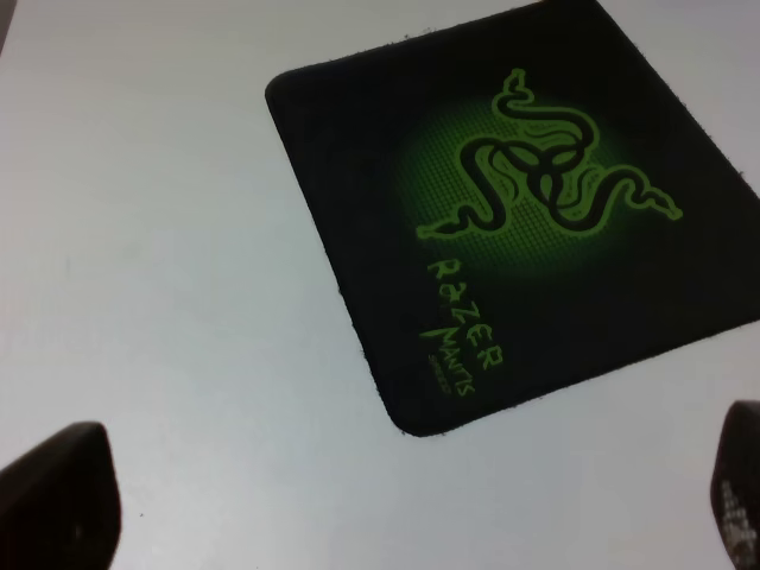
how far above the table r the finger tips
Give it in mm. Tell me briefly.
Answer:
The tips are 231 mm up.
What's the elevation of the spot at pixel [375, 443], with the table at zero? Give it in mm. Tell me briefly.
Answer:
It's 0 mm up.
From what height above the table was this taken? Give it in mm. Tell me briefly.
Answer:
The camera is at 353 mm.
